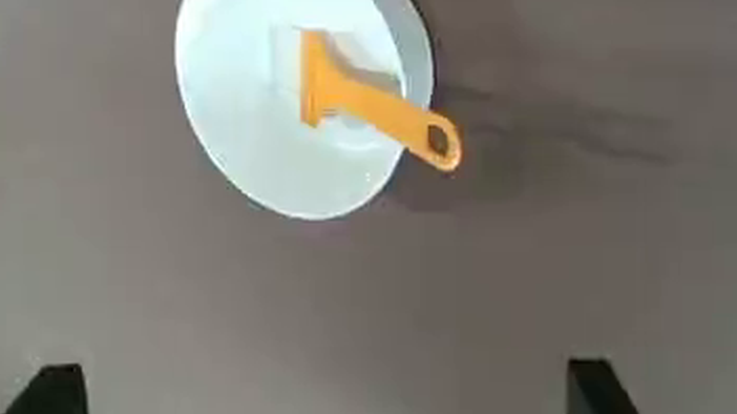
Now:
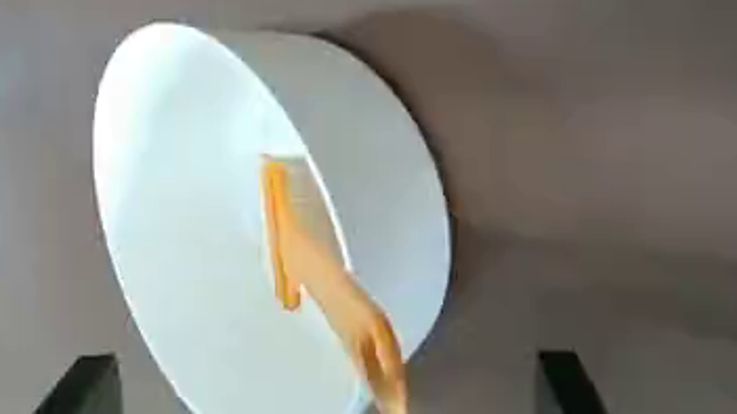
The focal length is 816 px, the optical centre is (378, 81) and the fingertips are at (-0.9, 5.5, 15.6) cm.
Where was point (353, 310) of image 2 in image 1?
[420, 119]
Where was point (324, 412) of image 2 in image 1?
[343, 190]
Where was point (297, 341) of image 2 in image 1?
[315, 146]
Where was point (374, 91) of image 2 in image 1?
out of view
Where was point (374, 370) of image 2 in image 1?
[435, 150]
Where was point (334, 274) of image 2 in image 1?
[389, 98]
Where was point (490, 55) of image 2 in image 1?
out of view
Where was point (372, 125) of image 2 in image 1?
[407, 17]
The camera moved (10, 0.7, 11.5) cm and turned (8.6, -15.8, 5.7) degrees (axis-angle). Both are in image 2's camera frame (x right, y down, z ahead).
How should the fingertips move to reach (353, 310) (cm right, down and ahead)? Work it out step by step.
In image 1: (420, 119)
Lens distortion: small
Without the rotation = (420, 119) rotated by (-8.6, 15.8, -5.7) degrees = (668, 233)
Disparity in x = 668 - 353 = 315 px
Pixels from centre = 668 - 378 = 290 px
Depth = (focal length * move right - pixels from centre * move ahead) / disparity = (816 * 10 - 290 * 11.5) / 315 = (8160 - 3335) / 315 = 4825 / 315 = 15.3 cm
Right of the camera = (x - centre x) * depth / focal length = (353 - 378) * 15.3 / 816 = -0.5 cm
Down from the camera = (y - centre y) * depth / focal length = (310 - 81) * 15.3 / 816 = 4.3 cm
From the fingertips = (right, down, depth) - fingertips = (-0.5, 4.3, 15.3) - (-0.9, 5.5, 15.6) = (0.4, -1.2, -0.3) cm
Would the fingertips close on that exact spot? maybe
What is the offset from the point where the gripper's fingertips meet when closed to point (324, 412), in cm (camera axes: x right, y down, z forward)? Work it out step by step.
In image 1: (343, 190)
Lens distortion: small
Without the rotation = (343, 190) rotated by (-8.6, 15.8, -5.7) degrees = (593, 315)
Disparity in x = 593 - 324 = 269 px
Pixels from centre = 593 - 378 = 215 px
Depth = (focal length * move right - pixels from centre * move ahead) / disparity = (816 * 10 - 215 * 11.5) / 269 = (8160 - 2472.5) / 269 = 5687.5 / 269 = 21.1 cm
Right of the camera = (x - centre x) * depth / focal length = (324 - 378) * 21.1 / 816 = -1.4 cm
Down from the camera = (y - centre y) * depth / focal length = (412 - 81) * 21.1 / 816 = 8.6 cm
From the fingertips = (right, down, depth) - fingertips = (-1.4, 8.6, 21.1) - (-0.9, 5.5, 15.6) = (-0.5, 3.1, 5.5) cm
Would the fingertips close on that exact spot? no
